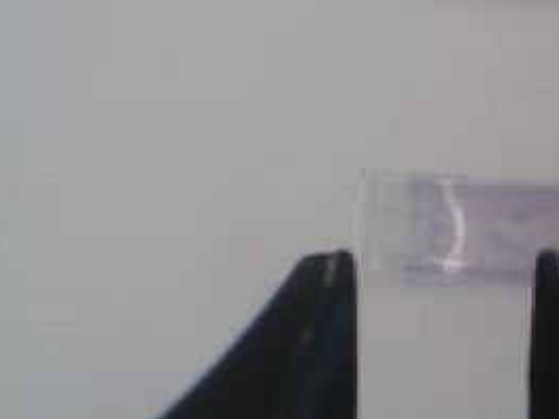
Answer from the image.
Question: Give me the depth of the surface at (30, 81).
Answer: approximately 0.387 metres

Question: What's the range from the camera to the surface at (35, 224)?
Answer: approximately 0.362 metres

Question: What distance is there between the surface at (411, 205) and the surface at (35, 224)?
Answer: approximately 0.123 metres

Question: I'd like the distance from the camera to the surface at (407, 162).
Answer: approximately 0.350 metres

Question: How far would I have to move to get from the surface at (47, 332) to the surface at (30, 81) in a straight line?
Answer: approximately 0.095 metres

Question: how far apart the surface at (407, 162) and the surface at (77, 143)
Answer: approximately 0.113 metres

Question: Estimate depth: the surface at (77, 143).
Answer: approximately 0.373 metres

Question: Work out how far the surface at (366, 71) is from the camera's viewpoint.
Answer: approximately 0.368 metres

